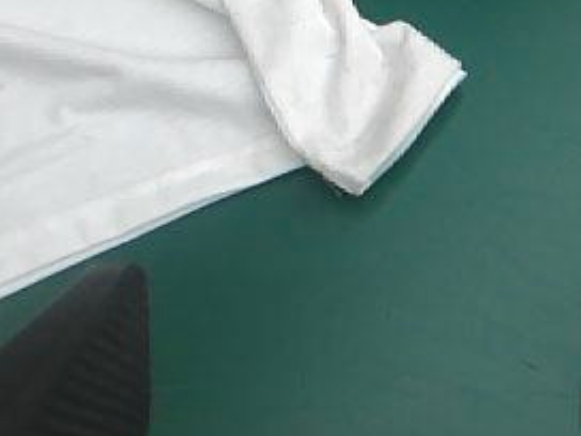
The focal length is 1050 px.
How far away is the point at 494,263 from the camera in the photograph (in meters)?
0.408

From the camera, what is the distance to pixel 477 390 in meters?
0.395

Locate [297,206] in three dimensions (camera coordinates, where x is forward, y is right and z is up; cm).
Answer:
(42.6, 0.3, 0.5)

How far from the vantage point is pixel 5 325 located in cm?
42.5

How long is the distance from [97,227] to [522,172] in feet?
0.561

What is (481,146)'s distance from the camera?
1.386 feet

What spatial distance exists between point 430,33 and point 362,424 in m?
0.162

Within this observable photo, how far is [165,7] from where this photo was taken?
0.464 meters

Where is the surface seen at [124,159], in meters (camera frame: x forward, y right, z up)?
(0.441, -0.068, 0.024)

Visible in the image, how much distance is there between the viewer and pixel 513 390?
393mm

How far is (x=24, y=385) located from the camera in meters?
0.094

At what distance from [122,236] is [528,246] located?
0.524ft

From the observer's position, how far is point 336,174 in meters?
0.425

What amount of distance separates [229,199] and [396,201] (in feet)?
0.220

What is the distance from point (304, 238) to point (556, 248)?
0.321 feet

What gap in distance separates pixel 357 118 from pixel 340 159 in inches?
0.78

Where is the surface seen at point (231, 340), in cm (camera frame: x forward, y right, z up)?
(41.2, -2.2, -4.6)

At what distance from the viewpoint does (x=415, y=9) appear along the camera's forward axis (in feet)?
1.467
